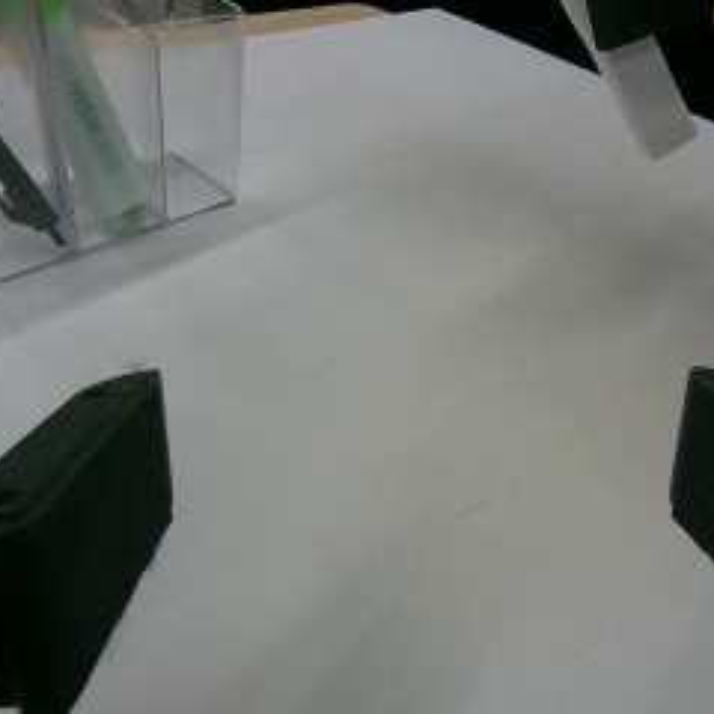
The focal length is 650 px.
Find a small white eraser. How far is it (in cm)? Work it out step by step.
Pixel: (638, 75)
Endpoints: (607, 82), (659, 53)
Apparent size = √((659 − 607)² + (82 − 53)²) = 60 px
Actual size ≈ 2.2 cm
Depth = focal length × actual size / apparent size = 650 × 2.2 / 60 = 23.8 cm
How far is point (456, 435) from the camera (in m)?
0.226
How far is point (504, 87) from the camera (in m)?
0.501
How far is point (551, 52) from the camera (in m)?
0.655
